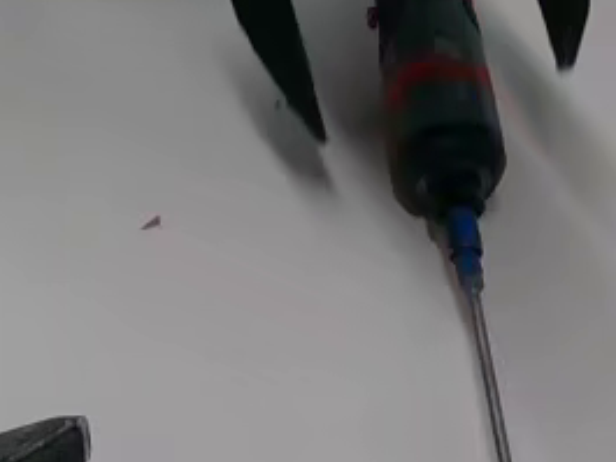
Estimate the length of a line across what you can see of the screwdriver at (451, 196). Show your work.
True span ≈ 2.8 cm
Edges: (402, 203), (494, 191)
Span in the image = sqrt((494 - 402)^2 + (203 - 191)^2) = 93 px
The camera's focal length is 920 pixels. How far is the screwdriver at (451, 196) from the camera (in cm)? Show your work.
Depth = focal length * true span / span in the image = 920 * 2.8 / 93 = 27.7 cm
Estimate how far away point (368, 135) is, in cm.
29.9
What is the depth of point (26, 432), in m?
0.095
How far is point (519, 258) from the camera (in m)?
0.284
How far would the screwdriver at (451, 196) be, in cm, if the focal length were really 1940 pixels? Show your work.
Depth = focal length * true span / span in the image = 1940 * 2.8 / 93 = 58.4 cm
